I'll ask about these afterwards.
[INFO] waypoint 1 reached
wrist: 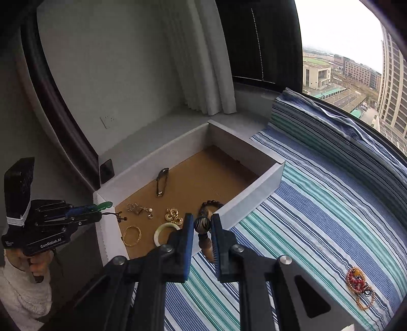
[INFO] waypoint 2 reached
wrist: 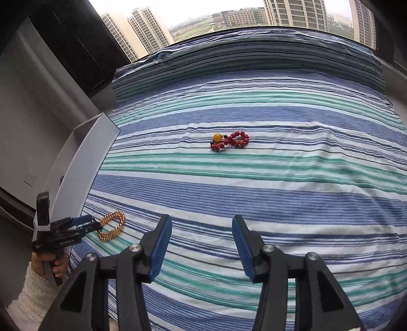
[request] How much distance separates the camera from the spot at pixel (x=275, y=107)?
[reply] 304 millimeters.
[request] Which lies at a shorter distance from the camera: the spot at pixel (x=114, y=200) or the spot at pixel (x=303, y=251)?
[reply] The spot at pixel (x=303, y=251).
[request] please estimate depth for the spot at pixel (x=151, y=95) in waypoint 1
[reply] 804 millimeters.
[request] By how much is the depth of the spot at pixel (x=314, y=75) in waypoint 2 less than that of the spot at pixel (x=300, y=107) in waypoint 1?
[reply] 144 millimeters.
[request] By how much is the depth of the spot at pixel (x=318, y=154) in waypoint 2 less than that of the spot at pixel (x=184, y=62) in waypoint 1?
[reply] 424 millimeters.
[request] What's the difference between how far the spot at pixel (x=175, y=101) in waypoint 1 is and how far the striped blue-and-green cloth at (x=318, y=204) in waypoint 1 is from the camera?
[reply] 572 millimeters.
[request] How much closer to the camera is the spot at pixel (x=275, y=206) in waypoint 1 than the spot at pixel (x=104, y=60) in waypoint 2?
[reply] 211 millimeters.
